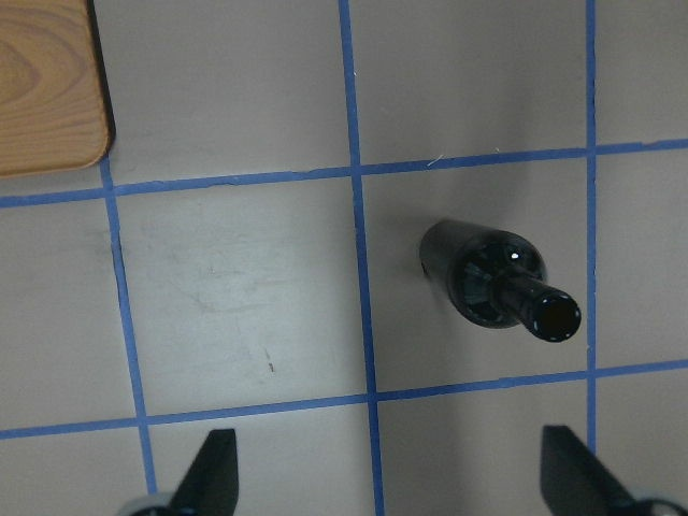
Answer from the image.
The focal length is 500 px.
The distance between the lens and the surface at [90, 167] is 477 millimetres.
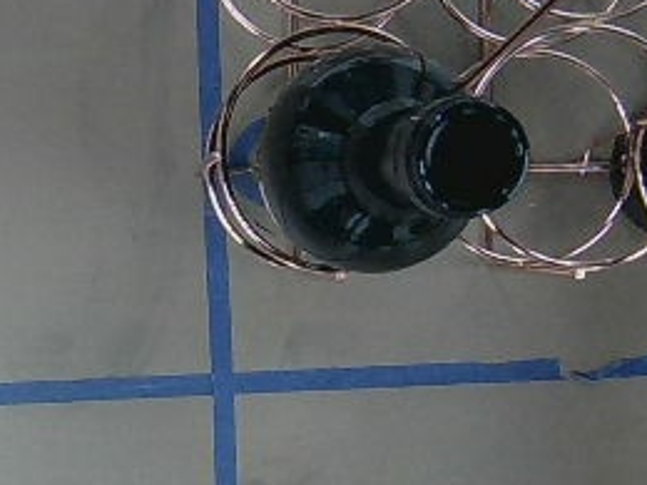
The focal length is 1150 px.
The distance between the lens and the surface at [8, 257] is 501 millimetres.
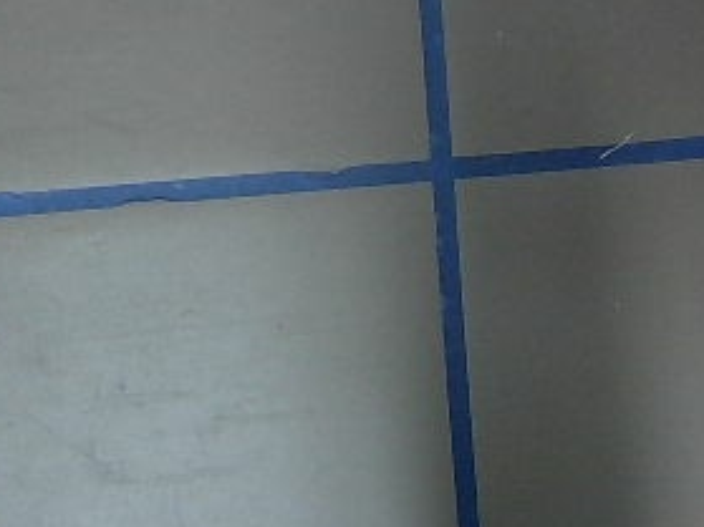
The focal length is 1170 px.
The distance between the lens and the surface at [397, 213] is 528 millimetres.
